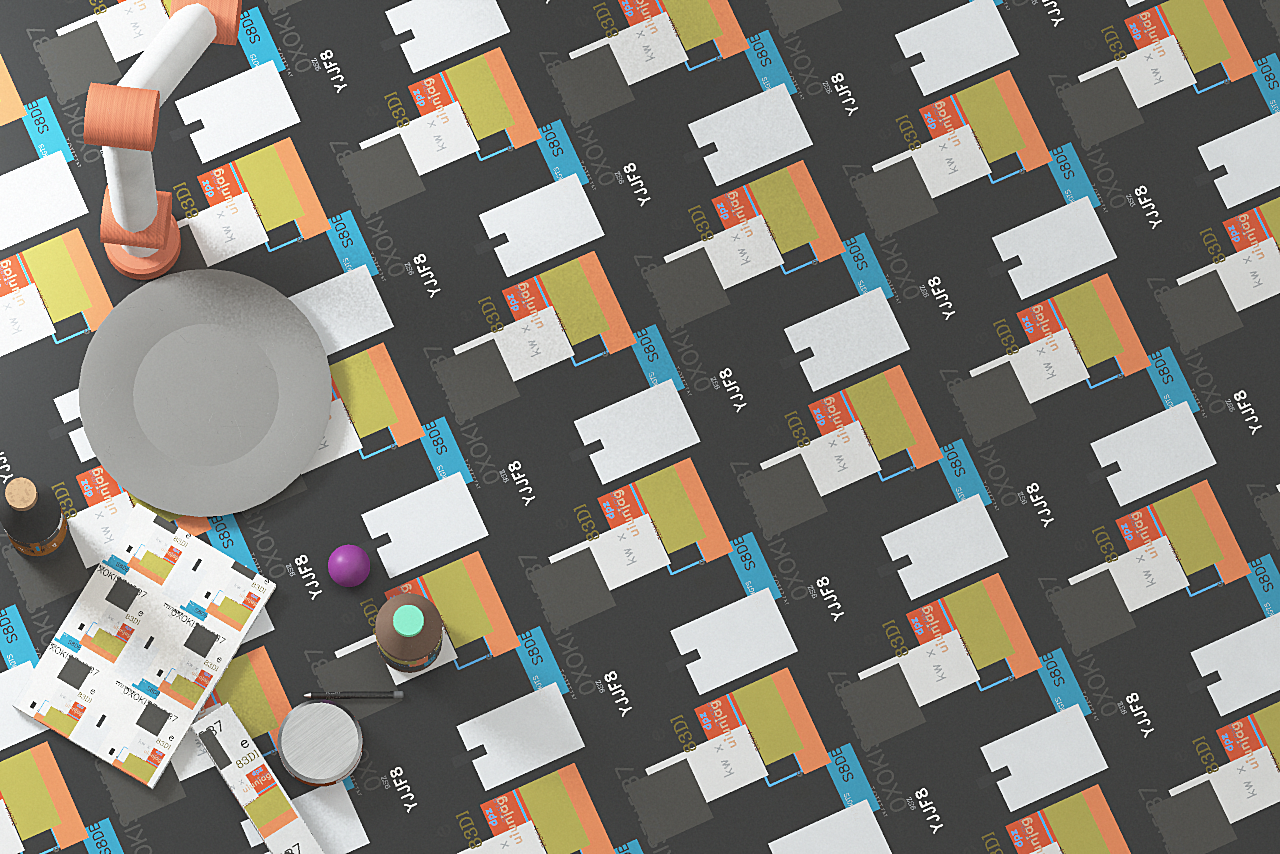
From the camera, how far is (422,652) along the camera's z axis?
15.838 ft

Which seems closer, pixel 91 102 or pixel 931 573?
pixel 91 102

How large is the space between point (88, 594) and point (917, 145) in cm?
97.1

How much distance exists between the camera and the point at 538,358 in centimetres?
498.9

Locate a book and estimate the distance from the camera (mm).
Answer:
(144, 646), 4902 mm

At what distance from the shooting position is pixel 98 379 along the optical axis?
4.95m

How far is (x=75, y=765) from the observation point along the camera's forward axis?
4891 millimetres

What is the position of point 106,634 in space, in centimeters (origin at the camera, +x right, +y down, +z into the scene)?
(-53.7, 20.9, 490.3)

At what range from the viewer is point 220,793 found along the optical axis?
16.046 feet

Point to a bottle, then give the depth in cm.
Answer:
(34, 520), 476.5 cm

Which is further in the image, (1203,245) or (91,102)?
(1203,245)

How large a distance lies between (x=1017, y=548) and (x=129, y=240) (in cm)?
95.4

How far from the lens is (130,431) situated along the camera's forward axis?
16.241 ft

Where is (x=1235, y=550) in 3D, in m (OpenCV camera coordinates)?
(0.609, 0.126, 4.979)

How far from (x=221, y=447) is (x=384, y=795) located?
1.288ft

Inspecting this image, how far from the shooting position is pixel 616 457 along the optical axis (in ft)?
16.31

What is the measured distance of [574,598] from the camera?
194.60 inches

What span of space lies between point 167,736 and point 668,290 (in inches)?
27.05
